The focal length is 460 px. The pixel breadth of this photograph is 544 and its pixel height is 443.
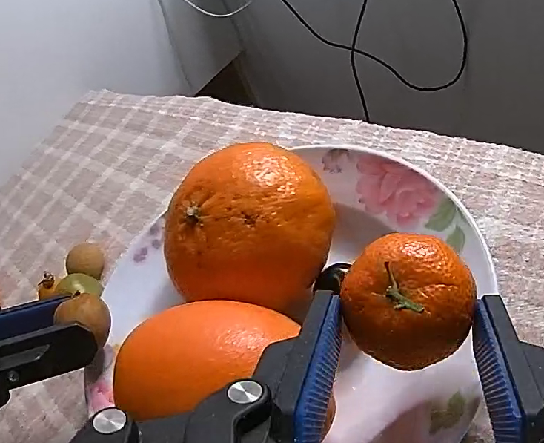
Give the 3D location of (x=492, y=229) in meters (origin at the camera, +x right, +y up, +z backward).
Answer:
(0.100, -0.005, -0.191)

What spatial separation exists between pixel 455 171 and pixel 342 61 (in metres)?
0.435

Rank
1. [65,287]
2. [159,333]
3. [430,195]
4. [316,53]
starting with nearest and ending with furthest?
[159,333] → [430,195] → [65,287] → [316,53]

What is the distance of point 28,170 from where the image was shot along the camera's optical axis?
1.496ft

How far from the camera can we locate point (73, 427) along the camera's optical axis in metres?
0.218

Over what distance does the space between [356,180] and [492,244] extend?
6.9cm

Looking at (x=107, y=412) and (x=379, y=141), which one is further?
(x=379, y=141)

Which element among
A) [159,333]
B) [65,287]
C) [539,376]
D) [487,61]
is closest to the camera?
[539,376]

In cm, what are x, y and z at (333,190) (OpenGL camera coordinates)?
(2.9, 1.5, -21.4)

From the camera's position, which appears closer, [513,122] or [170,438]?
[170,438]

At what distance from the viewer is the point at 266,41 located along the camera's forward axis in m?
0.675

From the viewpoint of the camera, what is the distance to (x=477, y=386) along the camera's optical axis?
0.397 feet

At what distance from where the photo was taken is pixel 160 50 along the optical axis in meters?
0.624

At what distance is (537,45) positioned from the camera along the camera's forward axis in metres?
0.411

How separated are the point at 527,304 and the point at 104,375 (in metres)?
0.186

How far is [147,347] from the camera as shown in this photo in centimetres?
14.0

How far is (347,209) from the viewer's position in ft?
0.684

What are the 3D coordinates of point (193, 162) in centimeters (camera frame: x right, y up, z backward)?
(-5.8, 4.1, -32.5)

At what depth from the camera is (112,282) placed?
22.2cm

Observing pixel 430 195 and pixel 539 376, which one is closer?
pixel 539 376

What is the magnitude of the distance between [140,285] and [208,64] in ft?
1.797

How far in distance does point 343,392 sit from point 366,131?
166mm

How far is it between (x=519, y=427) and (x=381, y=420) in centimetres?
8.4
